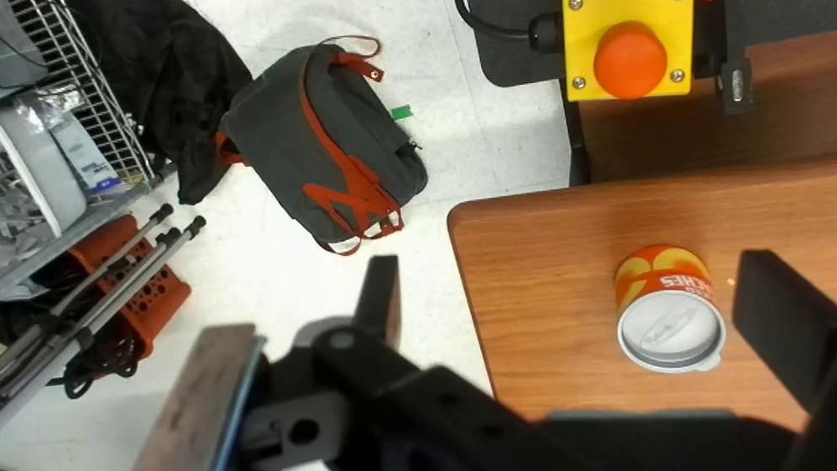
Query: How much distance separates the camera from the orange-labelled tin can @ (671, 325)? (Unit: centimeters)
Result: 40.8
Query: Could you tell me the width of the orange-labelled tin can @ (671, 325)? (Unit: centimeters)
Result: 6.1
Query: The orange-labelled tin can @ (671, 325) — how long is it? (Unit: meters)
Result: 0.086
